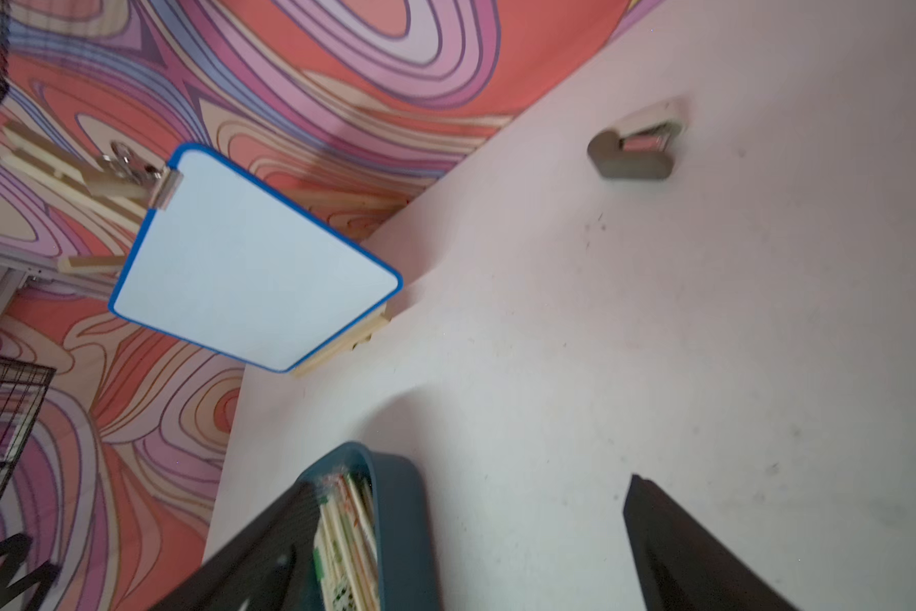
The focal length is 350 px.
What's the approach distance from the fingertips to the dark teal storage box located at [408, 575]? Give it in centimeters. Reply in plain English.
The approach depth from the fingertips to the dark teal storage box located at [408, 575] is about 9.3cm.
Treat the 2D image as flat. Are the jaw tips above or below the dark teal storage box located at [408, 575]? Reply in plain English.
In the 2D image, the jaw tips are above the dark teal storage box located at [408, 575].
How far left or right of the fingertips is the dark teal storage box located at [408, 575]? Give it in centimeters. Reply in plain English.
The lateral shift required before the jaws line up with the dark teal storage box located at [408, 575] is 5.6cm left.
